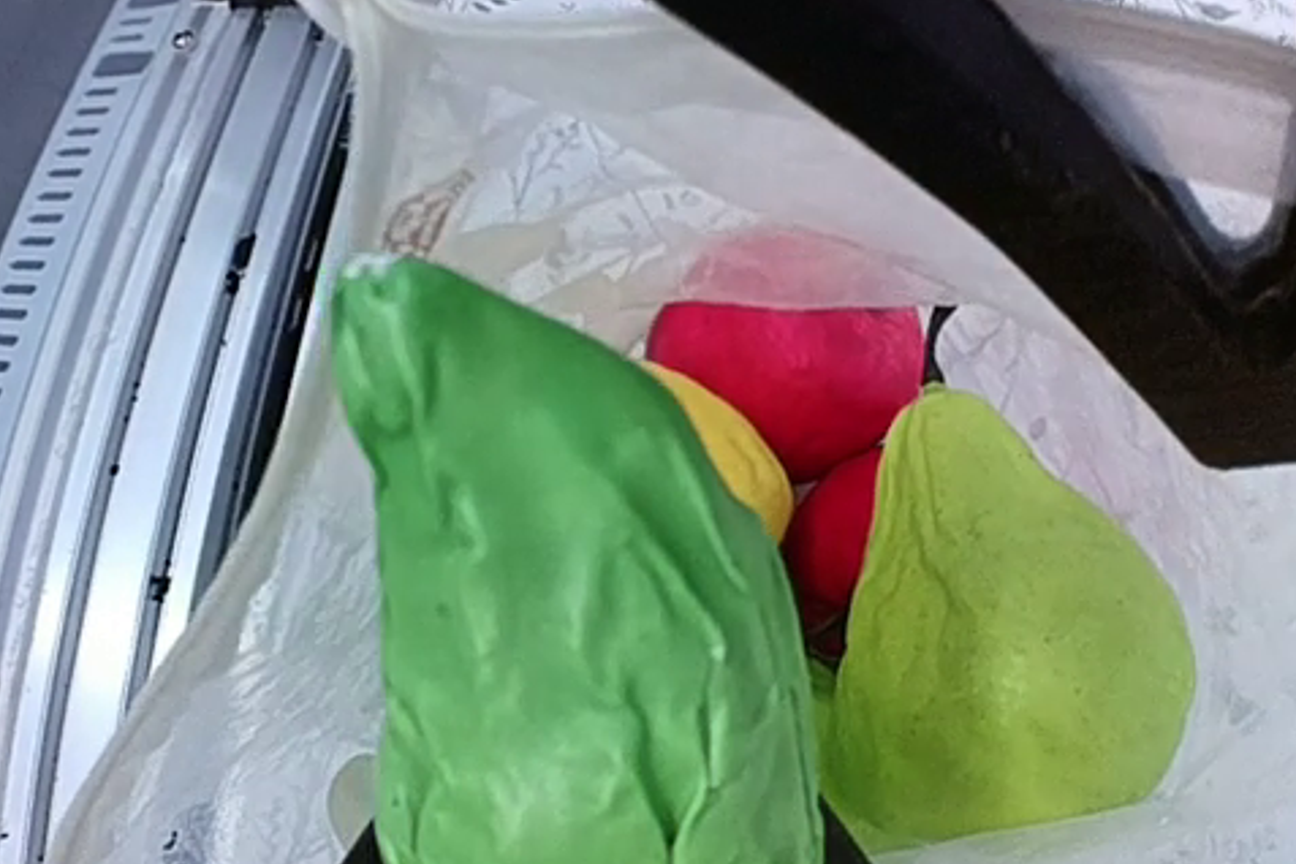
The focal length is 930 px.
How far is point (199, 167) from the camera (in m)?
0.340
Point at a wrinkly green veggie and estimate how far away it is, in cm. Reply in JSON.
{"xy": [601, 824], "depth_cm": 5.9}
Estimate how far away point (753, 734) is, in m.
0.064
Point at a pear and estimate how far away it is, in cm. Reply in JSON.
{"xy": [1017, 672], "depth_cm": 14.0}
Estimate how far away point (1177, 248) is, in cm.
6.0
